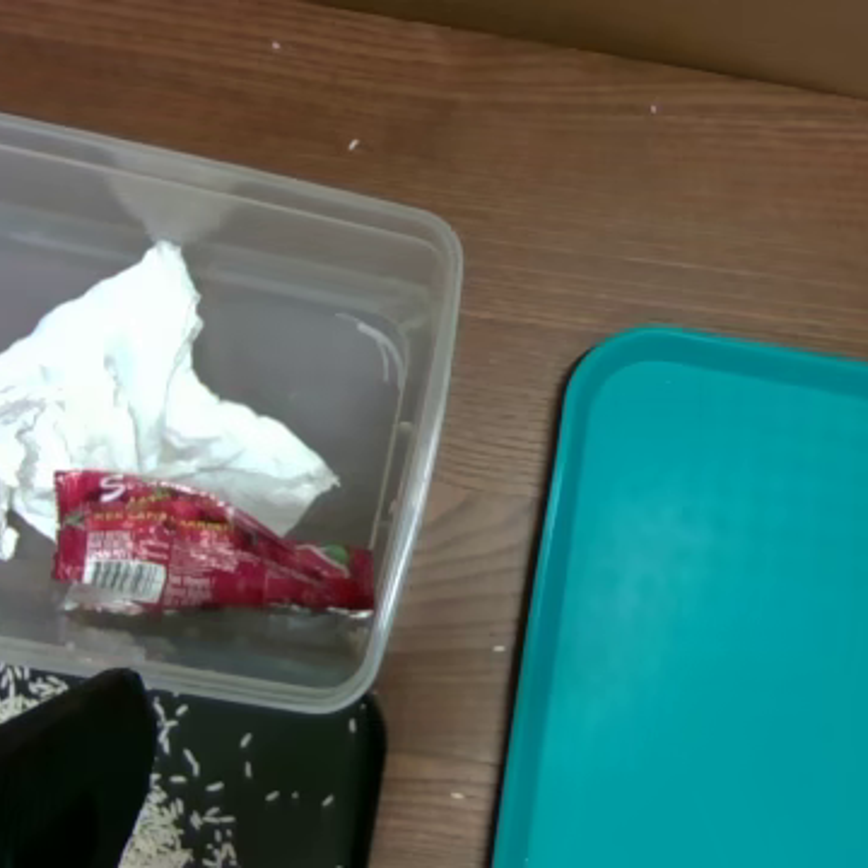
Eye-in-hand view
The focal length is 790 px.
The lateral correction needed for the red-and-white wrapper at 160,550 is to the left.
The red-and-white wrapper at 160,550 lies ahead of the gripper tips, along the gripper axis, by 7.9 in.
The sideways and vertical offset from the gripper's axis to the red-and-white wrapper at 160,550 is 6.1 in left and 4.5 in down.
